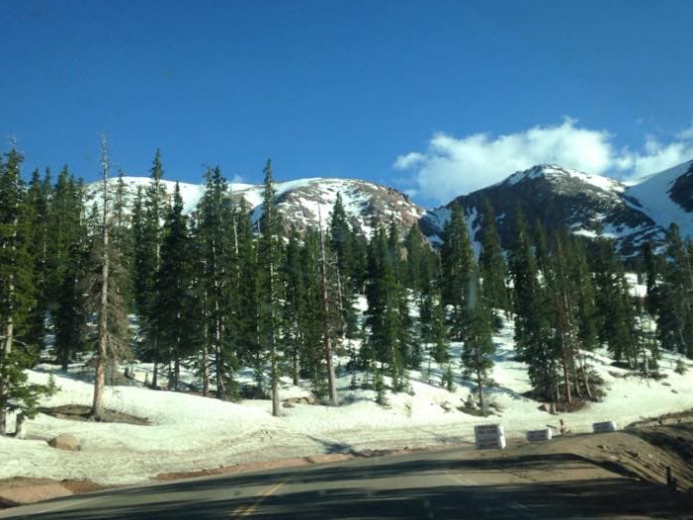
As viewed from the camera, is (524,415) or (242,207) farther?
(242,207)

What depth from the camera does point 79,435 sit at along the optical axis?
2985cm

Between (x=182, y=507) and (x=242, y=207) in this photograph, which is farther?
(x=242, y=207)

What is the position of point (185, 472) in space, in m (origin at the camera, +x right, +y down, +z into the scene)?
(-7.11, 9.37, 27.41)

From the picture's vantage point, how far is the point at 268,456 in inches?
1292

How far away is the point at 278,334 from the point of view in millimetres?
46404

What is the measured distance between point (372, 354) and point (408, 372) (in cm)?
1448

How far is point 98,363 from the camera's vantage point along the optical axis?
115 feet

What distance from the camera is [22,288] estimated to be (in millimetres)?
30486

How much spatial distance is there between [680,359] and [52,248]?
73.9 m

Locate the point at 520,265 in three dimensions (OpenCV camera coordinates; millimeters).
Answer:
(20721, 708, 75189)

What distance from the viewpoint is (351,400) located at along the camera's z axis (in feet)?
155

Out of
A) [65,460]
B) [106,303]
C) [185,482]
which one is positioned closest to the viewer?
[185,482]

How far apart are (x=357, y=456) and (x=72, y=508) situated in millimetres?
20755

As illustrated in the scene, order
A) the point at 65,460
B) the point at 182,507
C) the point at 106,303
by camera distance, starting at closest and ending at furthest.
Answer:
the point at 182,507 → the point at 65,460 → the point at 106,303

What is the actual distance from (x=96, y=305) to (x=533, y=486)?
29497mm

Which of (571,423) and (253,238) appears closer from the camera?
(571,423)

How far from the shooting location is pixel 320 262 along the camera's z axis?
51.0 meters

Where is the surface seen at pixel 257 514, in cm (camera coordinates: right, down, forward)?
(-167, 478, 1161)

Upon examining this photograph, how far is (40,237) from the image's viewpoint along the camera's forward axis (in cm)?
5870

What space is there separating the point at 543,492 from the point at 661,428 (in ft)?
72.6

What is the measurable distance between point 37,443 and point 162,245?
29695 millimetres

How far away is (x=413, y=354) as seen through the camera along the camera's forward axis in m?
67.1
